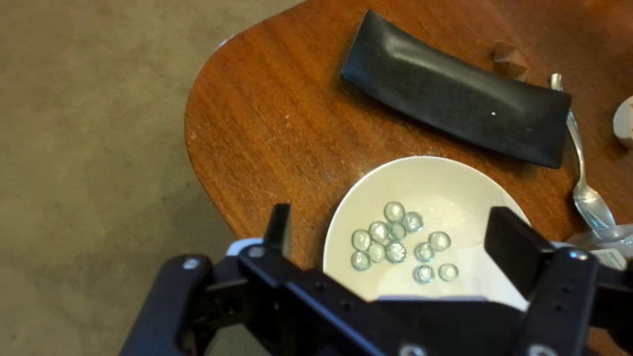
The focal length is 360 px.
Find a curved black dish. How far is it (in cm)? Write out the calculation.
Position in the image: (455, 94)
Edge pixels: (350, 47), (564, 137)
Size in the image = sqrt((564 - 350)**2 + (137 - 47)**2) = 232 px
Real size ~ 25.7 cm
Distance from the camera = focal length * real size / size in the image = 360 * 25.7 / 232 = 39.9 cm
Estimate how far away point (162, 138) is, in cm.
114.3
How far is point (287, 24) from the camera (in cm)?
43.5
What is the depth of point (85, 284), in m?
1.002
